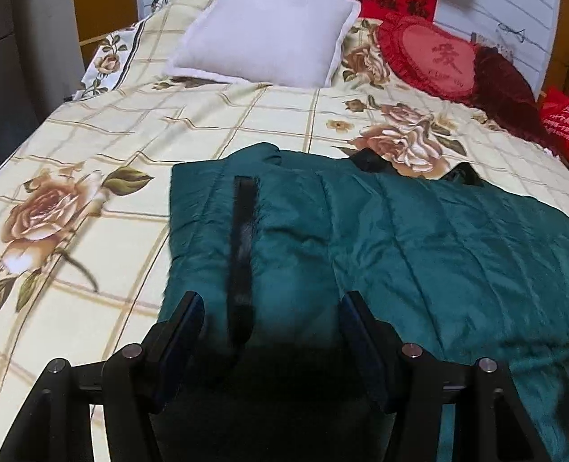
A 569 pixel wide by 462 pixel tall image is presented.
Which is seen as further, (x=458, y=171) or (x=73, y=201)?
(x=458, y=171)

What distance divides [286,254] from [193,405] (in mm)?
88

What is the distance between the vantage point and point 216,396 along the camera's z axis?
0.106m

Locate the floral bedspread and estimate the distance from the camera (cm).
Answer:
(94,139), 35.3 cm

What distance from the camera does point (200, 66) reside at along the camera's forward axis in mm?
529

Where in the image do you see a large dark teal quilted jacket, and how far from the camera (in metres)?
(430,238), 0.157 metres

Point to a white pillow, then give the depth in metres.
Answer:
(269, 32), 0.508 metres

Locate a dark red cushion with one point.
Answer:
[506, 90]

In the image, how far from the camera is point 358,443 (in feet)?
0.309

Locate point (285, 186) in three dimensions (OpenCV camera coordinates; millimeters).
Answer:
(1, -28, 172)

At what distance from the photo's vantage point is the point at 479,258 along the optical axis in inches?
5.64

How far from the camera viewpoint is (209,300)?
0.145 meters

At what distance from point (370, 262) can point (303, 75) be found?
53.8cm

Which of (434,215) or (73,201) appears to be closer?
(434,215)

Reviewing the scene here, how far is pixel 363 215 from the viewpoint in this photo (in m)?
0.165

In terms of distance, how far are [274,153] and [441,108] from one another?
0.665 m

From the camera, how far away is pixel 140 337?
173 millimetres

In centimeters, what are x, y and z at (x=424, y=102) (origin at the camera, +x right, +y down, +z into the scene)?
(40.6, -36.4, 65.7)

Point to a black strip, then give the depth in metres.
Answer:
[242, 247], 0.140 metres

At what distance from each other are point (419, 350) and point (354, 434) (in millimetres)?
60

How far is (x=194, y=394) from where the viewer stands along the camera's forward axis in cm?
10.5

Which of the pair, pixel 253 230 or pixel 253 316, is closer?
pixel 253 316

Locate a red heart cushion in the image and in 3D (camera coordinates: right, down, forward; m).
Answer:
(430, 54), at (0.502, -0.590, 0.692)
